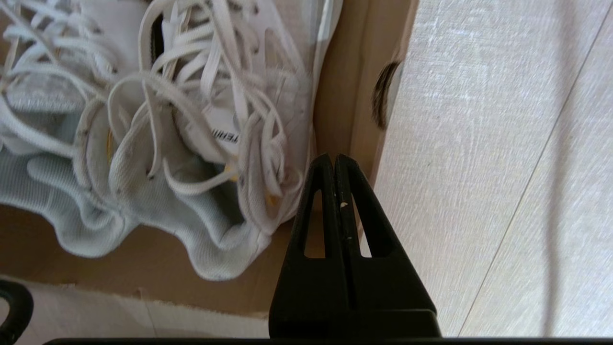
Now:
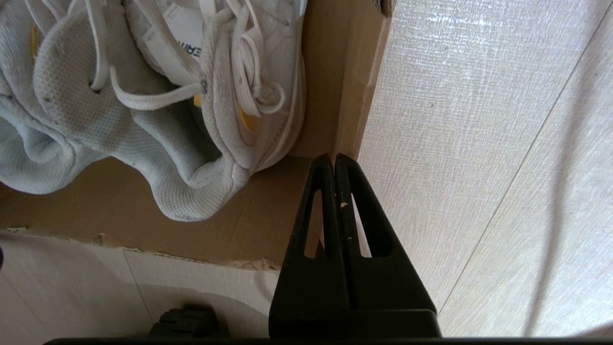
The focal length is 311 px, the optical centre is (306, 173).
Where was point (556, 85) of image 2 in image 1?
[537, 146]
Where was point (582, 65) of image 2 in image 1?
[557, 130]
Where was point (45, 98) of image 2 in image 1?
[117, 190]
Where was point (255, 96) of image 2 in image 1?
[279, 182]
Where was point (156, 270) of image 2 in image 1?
[174, 314]
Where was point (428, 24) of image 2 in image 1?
[421, 98]
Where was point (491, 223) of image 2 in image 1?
[491, 266]
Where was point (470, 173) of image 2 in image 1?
[468, 221]
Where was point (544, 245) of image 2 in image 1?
[545, 287]
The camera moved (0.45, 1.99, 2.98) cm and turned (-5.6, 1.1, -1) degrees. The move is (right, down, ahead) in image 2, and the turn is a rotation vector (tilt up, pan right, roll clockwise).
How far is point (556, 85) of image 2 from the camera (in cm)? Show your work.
In image 1: (537, 146)
Lens distortion: small
With the camera's turn undone = (537, 146) rotated by (5.6, -1.1, 1) degrees = (531, 120)
Shift in y = 120 - 85 = 35 px
Pixels from centre = 120 - 173 = -53 px
Depth = (focal length × move down - pixels from centre × move ahead) / shift = (311 × 1.99 - (-53) × 2.98) / 35 = (618.89 - (-157.94)) / 35 = 776.83 / 35 = 22.2 cm
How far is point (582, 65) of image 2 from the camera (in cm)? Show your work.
In image 1: (557, 130)
Lens distortion: small
With the camera's turn undone = (557, 130) rotated by (5.6, -1.1, 1) degrees = (553, 104)
Shift in y = 104 - 65 = 39 px
Pixels from centre = 104 - 173 = -69 px
Depth = (focal length × move down - pixels from centre × move ahead) / shift = (311 × 1.99 - (-69) × 2.98) / 39 = (618.89 - (-205.62)) / 39 = 824.51 / 39 = 21.1 cm
